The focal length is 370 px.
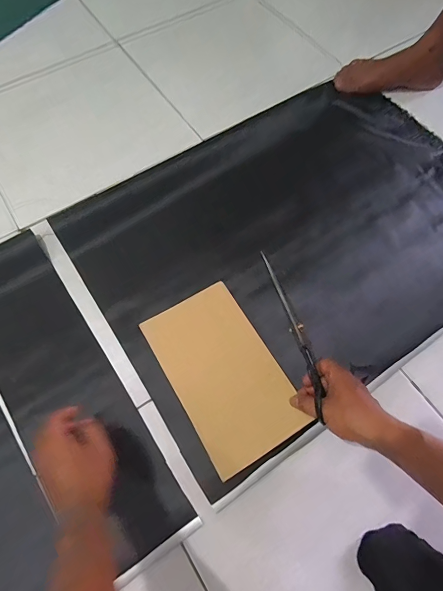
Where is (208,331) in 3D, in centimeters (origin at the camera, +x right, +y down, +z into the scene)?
(-2.1, 5.7, 59.1)

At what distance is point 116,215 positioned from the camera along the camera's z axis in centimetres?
69.2

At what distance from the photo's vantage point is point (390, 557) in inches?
18.17

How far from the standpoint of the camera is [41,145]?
762 mm

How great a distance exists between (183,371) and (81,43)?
828 mm

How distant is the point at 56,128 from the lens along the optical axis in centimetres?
79.3

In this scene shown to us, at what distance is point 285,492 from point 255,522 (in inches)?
2.16

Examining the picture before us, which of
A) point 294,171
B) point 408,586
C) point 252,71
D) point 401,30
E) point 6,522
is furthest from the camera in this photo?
point 401,30

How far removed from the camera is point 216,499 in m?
0.498

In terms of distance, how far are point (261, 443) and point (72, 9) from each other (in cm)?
108.0

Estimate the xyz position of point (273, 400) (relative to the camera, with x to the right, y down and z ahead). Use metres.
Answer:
(0.074, 0.150, 0.527)

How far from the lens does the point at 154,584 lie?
45.8 cm

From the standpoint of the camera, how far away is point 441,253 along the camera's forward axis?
2.178ft

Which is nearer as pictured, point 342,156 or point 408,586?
point 408,586

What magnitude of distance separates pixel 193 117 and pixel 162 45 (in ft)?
0.779

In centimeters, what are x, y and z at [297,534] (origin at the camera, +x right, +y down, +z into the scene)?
(9.9, 31.2, 48.3)

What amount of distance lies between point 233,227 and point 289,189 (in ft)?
0.437

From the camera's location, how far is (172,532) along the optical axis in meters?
0.483

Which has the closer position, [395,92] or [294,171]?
[294,171]

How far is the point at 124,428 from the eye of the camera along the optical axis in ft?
1.763

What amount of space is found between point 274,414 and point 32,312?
42.0 centimetres

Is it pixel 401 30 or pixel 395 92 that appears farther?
pixel 401 30

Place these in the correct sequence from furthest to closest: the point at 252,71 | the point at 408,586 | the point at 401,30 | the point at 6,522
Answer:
the point at 401,30 → the point at 252,71 → the point at 6,522 → the point at 408,586
